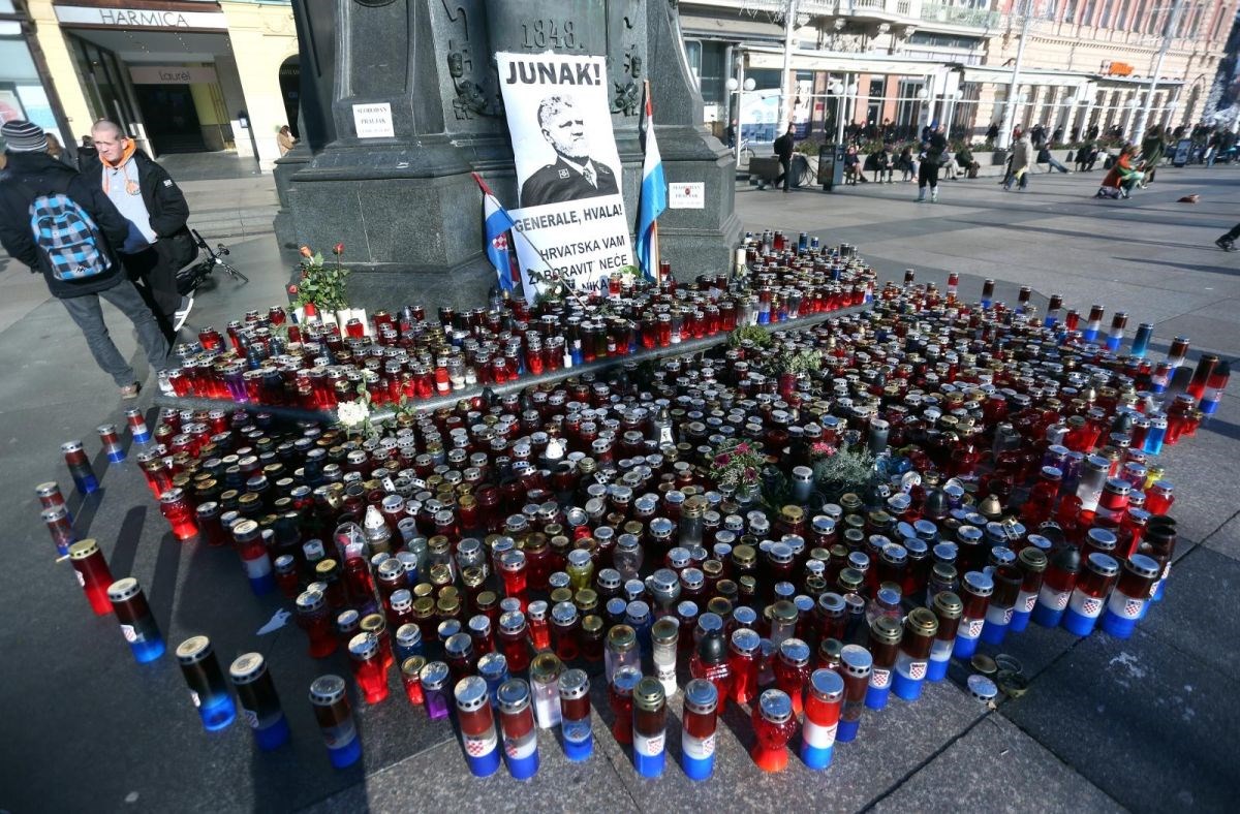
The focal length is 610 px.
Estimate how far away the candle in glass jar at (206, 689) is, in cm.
246.3
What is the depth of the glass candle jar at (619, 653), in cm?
246.9
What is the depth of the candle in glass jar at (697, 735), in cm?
223.4
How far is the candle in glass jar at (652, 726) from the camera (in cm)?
226.0
